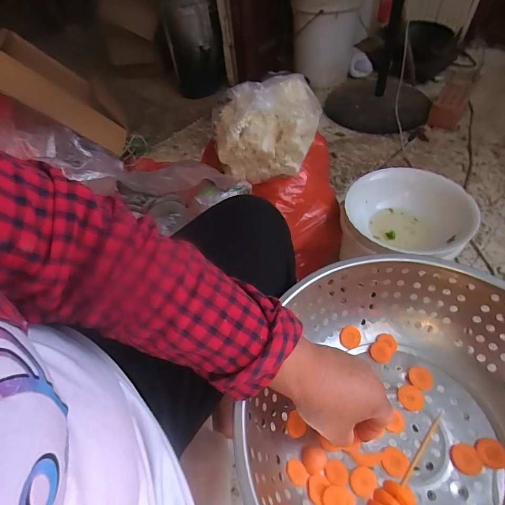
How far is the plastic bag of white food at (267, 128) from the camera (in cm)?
65.2
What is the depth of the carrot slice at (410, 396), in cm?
36.2
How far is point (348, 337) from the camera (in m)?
0.40
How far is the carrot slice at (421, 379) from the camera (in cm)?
37.5
